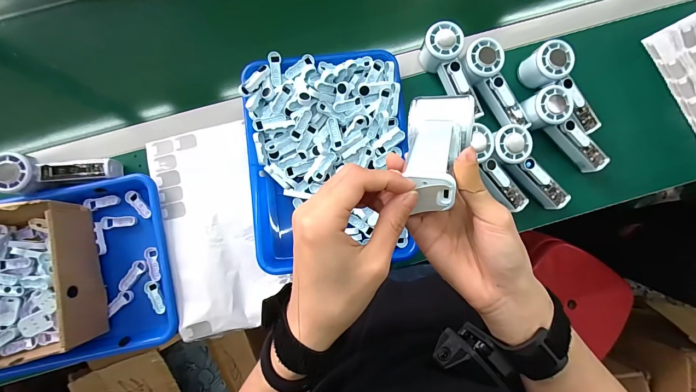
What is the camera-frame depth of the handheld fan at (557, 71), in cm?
49.4
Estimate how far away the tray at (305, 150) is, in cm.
48.7
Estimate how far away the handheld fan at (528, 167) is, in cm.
47.7
